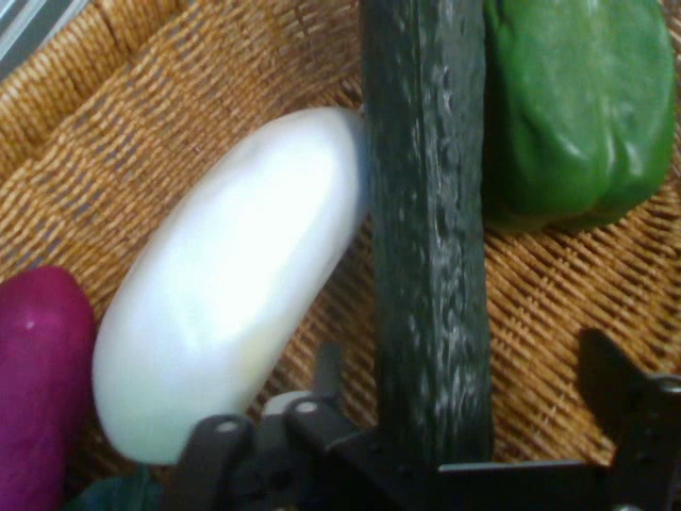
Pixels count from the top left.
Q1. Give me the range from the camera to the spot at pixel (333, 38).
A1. 268 millimetres.

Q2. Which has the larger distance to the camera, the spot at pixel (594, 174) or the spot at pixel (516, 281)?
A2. The spot at pixel (516, 281).

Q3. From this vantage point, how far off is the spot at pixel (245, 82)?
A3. 260 millimetres.

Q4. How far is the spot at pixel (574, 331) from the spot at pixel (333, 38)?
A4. 151 millimetres.

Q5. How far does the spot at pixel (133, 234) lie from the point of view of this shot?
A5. 244 millimetres.

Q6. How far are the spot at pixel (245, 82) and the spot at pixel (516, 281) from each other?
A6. 134 millimetres.

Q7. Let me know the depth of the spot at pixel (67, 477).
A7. 221 millimetres.

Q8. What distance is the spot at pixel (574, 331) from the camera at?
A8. 245 millimetres.

